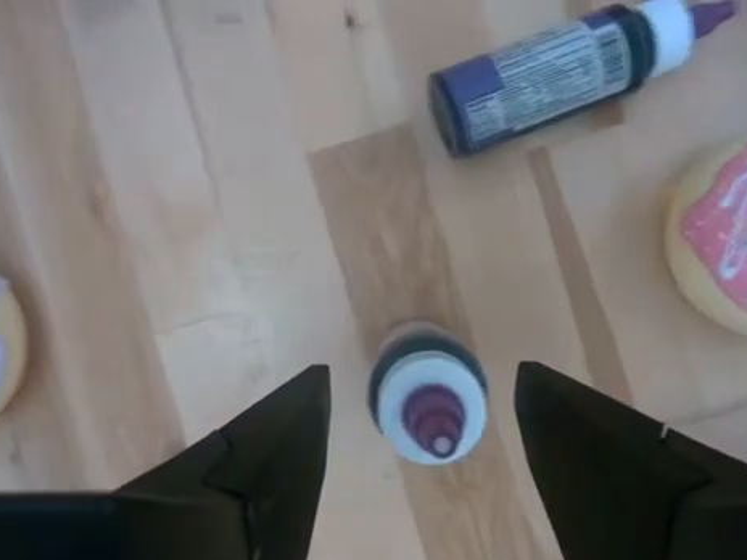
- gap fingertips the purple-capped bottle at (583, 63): 0.144 m.
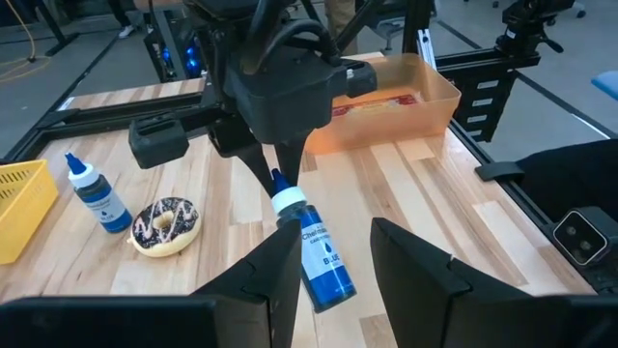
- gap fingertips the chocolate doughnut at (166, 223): 0.337 m.
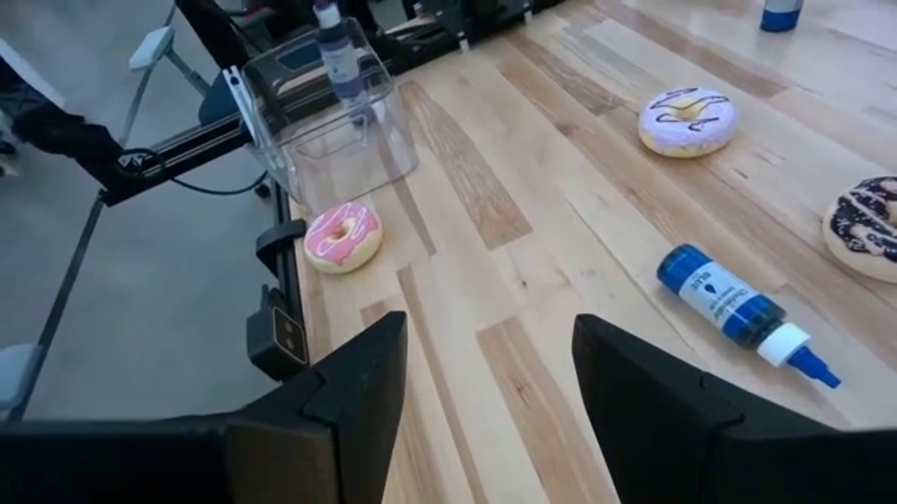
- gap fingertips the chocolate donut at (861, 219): 0.337 m.
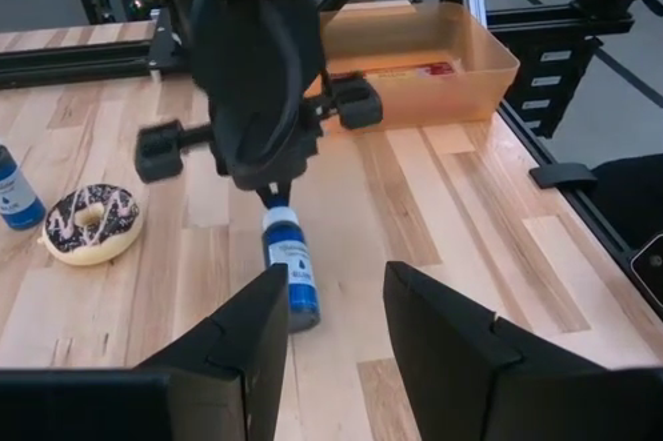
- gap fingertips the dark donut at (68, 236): 0.318 m.
